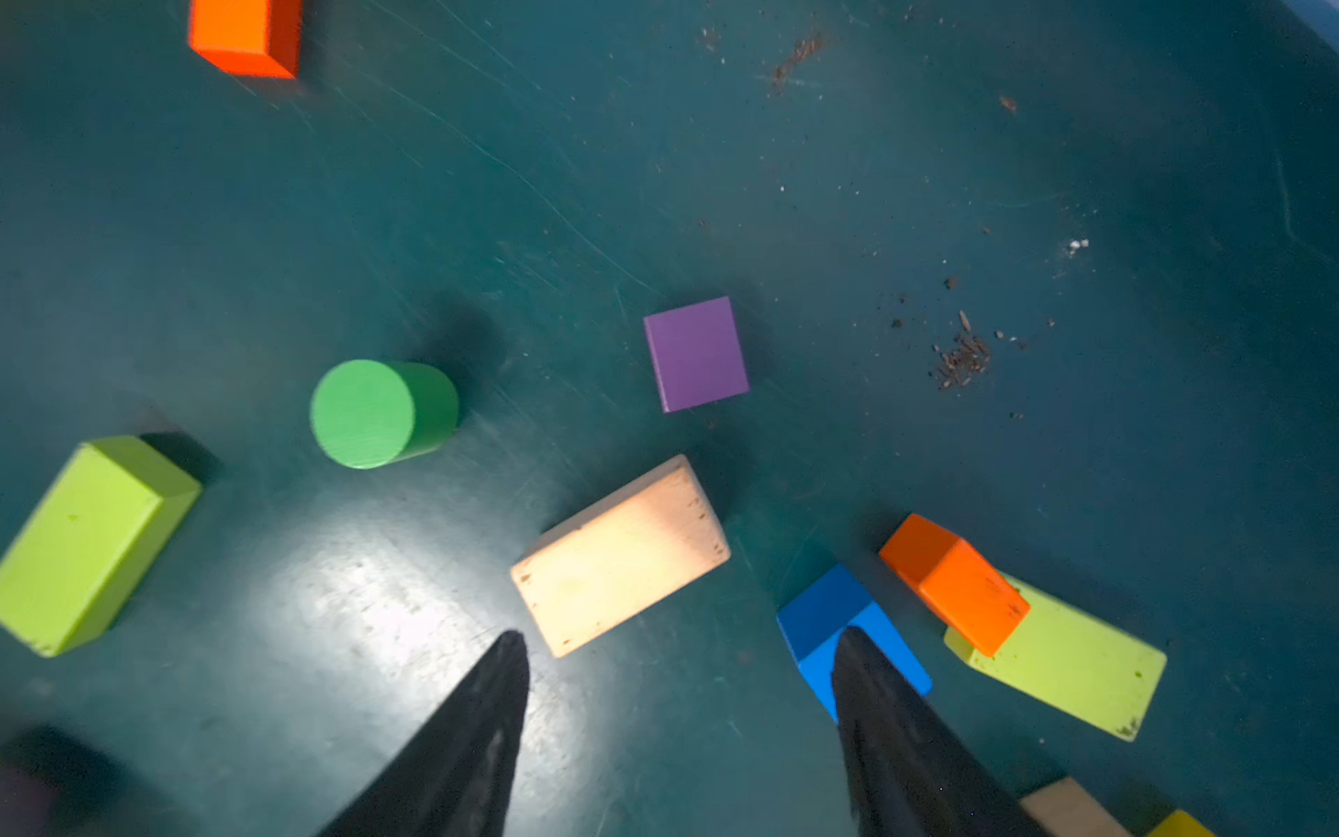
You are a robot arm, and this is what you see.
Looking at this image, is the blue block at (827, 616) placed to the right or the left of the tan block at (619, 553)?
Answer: right
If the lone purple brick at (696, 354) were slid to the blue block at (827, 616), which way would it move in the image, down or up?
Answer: down
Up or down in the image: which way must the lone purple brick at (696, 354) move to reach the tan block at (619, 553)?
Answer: down
